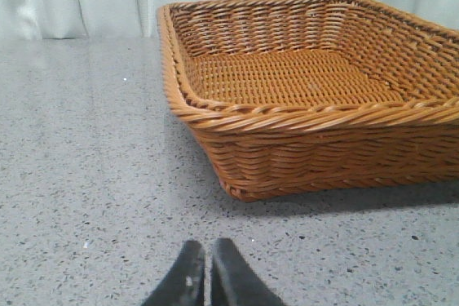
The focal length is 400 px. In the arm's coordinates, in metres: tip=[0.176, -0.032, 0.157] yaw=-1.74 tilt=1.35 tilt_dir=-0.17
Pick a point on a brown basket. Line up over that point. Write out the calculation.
Brown basket: at (302, 93)
Spot straight below the gripper: below the image
Offset right in the image ≈ 0.091 m
Offset up in the image ≈ 0.267 m
Image right, in the arm's axes = (cos(yaw), sin(yaw)) = (cos(-1.74), sin(-1.74)) = (-0.168, -0.986)
Image up, in the arm's axes = (-sin(yaw), cos(yaw)) = (0.986, -0.168)
Move = offset right · image right + offset up · image up = 0.091 · (-0.168, -0.986) + 0.267 · (0.986, -0.168) = (0.248, -0.135) m
New position = tip + move = (0.176, -0.032) + (0.248, -0.135) = (0.424, -0.167) m
Distance to move = √(0.248² + (-0.135)²) = 0.282 m
Lined up already (within 0.02 m)? 0.282 ≥ 0.02, so no
